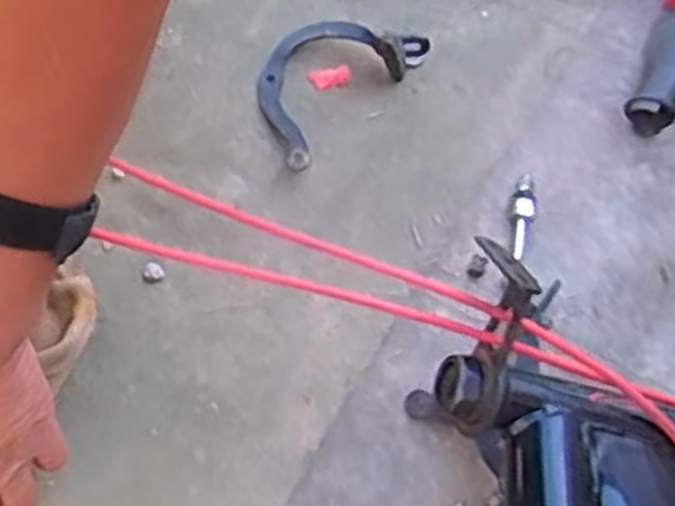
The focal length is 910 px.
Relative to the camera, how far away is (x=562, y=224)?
24.33 inches

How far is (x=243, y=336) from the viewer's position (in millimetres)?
550

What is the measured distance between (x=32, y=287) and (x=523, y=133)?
1.271 feet

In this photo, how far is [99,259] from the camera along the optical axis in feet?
1.836

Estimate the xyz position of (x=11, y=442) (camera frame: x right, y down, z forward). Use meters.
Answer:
(-0.154, 0.091, 0.410)

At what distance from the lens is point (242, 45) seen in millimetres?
645

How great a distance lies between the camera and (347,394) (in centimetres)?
54.9

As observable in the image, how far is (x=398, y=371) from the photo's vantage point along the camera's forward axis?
21.99 inches

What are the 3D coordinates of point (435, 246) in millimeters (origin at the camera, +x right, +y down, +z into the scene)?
(57, -3, 600)

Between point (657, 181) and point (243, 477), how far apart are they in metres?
0.328

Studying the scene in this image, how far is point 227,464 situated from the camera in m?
0.519

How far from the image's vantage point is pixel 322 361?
0.555 m

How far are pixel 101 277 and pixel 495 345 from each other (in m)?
0.242

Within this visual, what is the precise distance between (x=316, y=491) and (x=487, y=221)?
8.16 inches

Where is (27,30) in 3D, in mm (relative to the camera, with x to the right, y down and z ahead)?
(-106, -76, 299)

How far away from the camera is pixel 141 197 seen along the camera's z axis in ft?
1.919

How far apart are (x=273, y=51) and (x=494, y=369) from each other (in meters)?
0.298

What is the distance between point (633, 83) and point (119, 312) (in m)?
0.381
